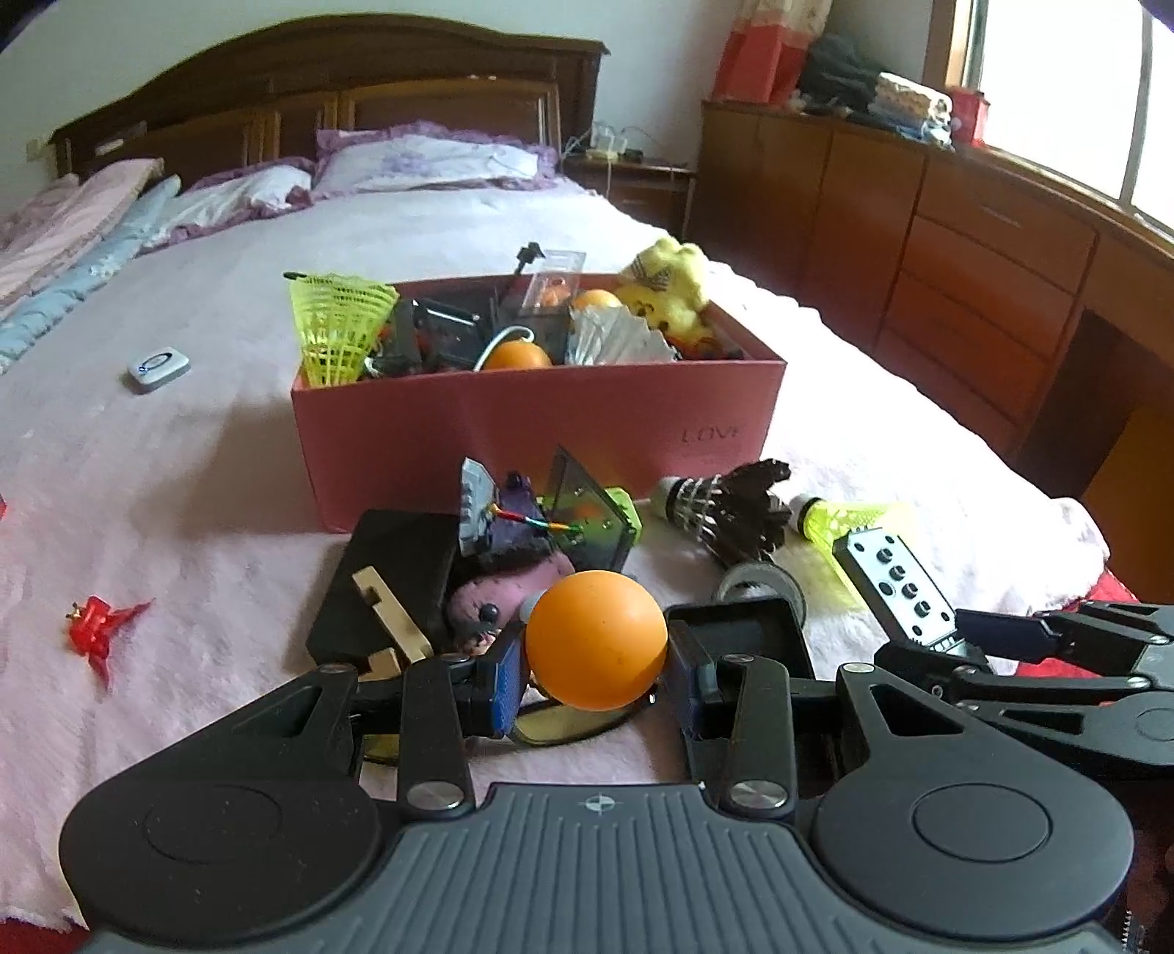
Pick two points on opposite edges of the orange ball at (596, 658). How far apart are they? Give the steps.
Physical size ≈ 3.6 cm
Endpoints: (596, 571), (596, 710)
Size in pixels = 710 - 571 = 139 px
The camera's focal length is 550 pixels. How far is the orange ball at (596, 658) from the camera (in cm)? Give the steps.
Distance = focal length · physical size / size in pixels = 550 · 3.6 / 139 = 14.2 cm
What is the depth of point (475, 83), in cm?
141.4
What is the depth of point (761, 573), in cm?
27.0
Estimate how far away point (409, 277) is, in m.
0.659
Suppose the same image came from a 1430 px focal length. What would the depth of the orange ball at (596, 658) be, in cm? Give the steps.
Distance = focal length · physical size / size in pixels = 1430 · 3.6 / 139 = 37.0 cm
